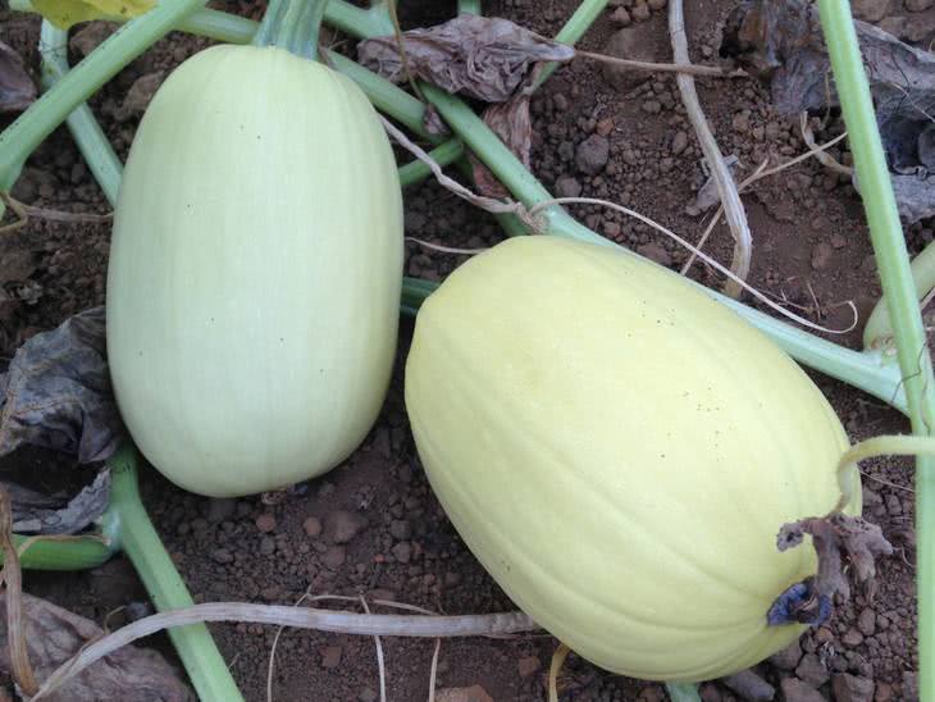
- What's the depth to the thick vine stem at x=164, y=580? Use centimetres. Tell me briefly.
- The thick vine stem at x=164, y=580 is at a depth of 81.2 centimeters.
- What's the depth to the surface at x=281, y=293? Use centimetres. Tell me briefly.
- The surface at x=281, y=293 is at a depth of 76.1 centimeters.
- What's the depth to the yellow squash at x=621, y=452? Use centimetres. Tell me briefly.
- The yellow squash at x=621, y=452 is at a depth of 69.0 centimeters.
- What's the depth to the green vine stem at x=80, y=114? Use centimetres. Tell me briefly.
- The green vine stem at x=80, y=114 is at a depth of 88.6 centimeters.
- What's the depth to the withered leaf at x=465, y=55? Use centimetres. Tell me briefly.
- The withered leaf at x=465, y=55 is at a depth of 86.5 centimeters.
